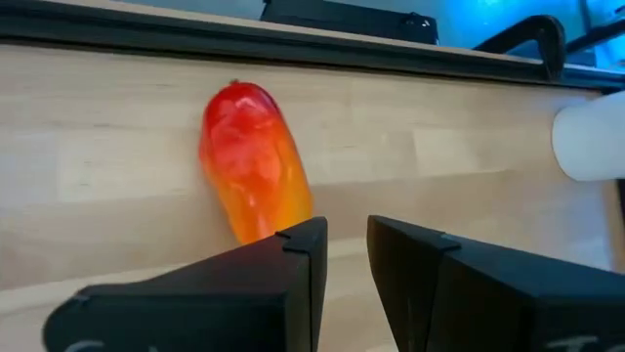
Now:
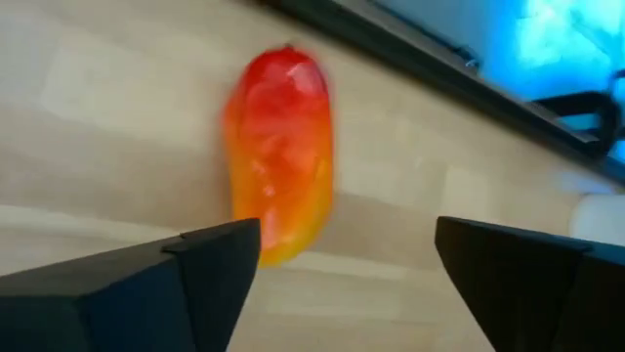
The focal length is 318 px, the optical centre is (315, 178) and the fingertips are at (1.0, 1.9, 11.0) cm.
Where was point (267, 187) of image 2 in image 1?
[249, 201]
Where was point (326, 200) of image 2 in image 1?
[303, 195]
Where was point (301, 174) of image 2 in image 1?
[273, 181]
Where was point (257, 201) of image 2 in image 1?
[246, 214]
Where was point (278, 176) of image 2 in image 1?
[255, 189]
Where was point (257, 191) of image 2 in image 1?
[244, 206]
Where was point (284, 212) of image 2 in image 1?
[270, 216]
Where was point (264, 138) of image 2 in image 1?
[233, 163]
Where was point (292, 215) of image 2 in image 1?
[277, 216]
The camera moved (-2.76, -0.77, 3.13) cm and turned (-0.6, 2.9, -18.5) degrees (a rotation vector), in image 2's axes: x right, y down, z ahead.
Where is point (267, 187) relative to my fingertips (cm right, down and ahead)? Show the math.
Same point in image 1: (249, 201)
Lens distortion: small
Without the rotation = (249, 201) rotated by (0.6, -2.9, 18.5) degrees = (229, 173)
Disparity in x = 229 - 267 = -38 px
Pixels from centre = 229 - 315 = -86 px
Depth = (focal length · move right - pixels from centre · move ahead) / disparity = (318 · (-2.76) - (-86) · 3.13) / (-38) = (-877.68 - (-269.18)) / (-38) = -608.5 / (-38) = 16.0 cm
Right of the camera = (x - centre x) · depth / focal length = (267 - 315) · 16.0 / 318 = -2.4 cm
Down from the camera = (y - centre y) · depth / focal length = (187 - 178) · 16.0 / 318 = 0.5 cm
From the fingertips = (right, down, depth) - fingertips = (-2.4, 0.5, 16.0) - (1.0, 1.9, 11.0) = (-3.4, -1.4, 5.0) cm
Between the fingers? no
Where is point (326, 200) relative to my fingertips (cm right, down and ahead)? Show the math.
Same point in image 1: (303, 195)
Lens distortion: small
Without the rotation = (303, 195) rotated by (0.6, -2.9, 18.5) degrees = (283, 184)
Disparity in x = 283 - 326 = -43 px
Pixels from centre = 283 - 315 = -32 px
Depth = (focal length · move right - pixels from centre · move ahead) / disparity = (318 · (-2.76) - (-32) · 3.13) / (-43) = (-877.68 - (-100.16)) / (-43) = -777.52 / (-43) = 18.1 cm
Right of the camera = (x - centre x) · depth / focal length = (326 - 315) · 18.1 / 318 = 0.6 cm
Down from the camera = (y - centre y) · depth / focal length = (200 - 178) · 18.1 / 318 = 1.3 cm
From the fingertips = (right, down, depth) - fingertips = (0.6, 1.3, 18.1) - (1.0, 1.9, 11.0) = (-0.4, -0.6, 7.1) cm
Between the fingers? no
